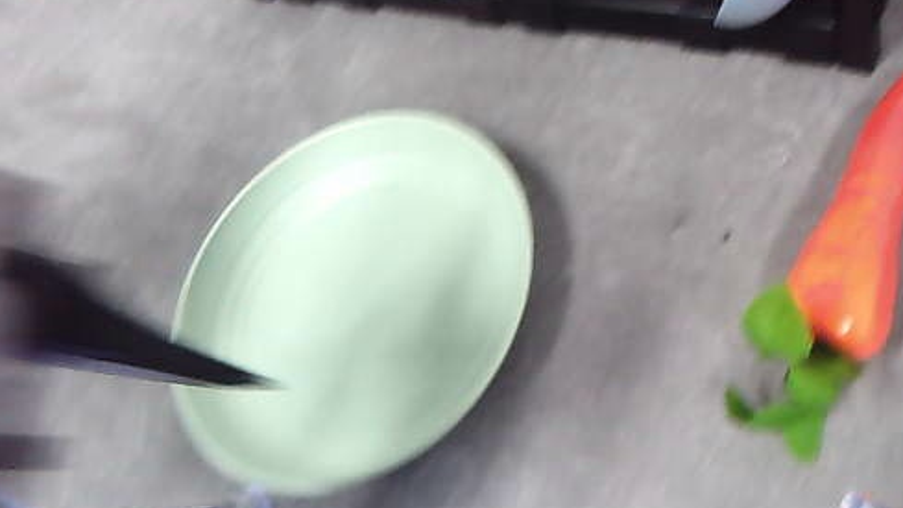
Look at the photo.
narrower than 20 in, the green plate? Reply YES or NO.
YES
If you measured from the camera, would the green plate or the carrot be closer?
The carrot is closer.
Any idea how far the carrot seen at (844, 279) is from the green plate seen at (359, 276), in inches?
About 10 in.
